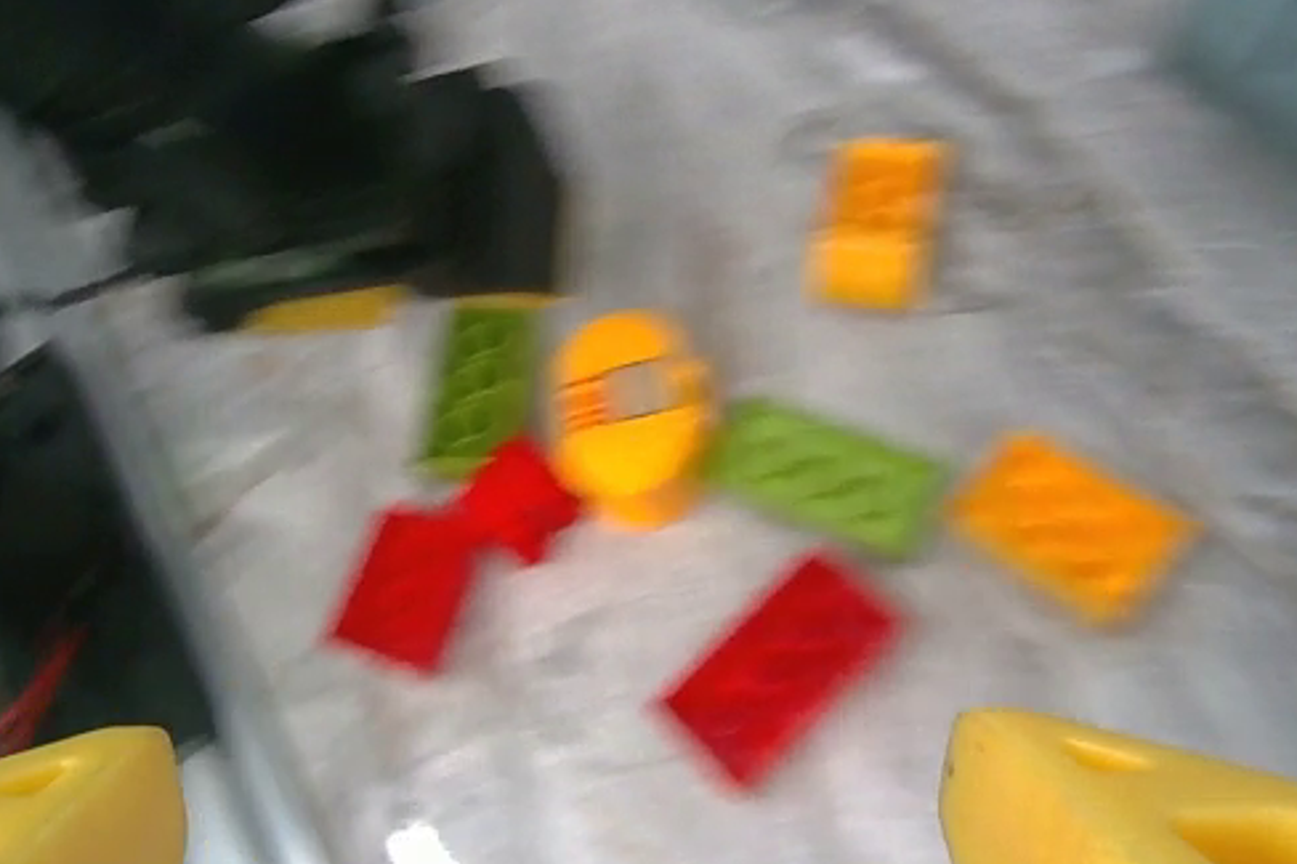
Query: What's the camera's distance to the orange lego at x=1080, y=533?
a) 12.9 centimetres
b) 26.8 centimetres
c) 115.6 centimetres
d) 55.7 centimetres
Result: b) 26.8 centimetres
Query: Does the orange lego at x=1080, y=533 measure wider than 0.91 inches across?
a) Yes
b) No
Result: a) Yes
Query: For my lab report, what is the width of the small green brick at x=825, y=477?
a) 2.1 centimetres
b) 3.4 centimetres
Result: b) 3.4 centimetres
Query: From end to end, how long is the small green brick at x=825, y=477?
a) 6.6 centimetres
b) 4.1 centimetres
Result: a) 6.6 centimetres
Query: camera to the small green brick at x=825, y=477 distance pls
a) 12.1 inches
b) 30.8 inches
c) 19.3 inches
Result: a) 12.1 inches
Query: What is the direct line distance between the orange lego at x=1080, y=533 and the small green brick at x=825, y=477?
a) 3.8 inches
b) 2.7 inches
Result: b) 2.7 inches
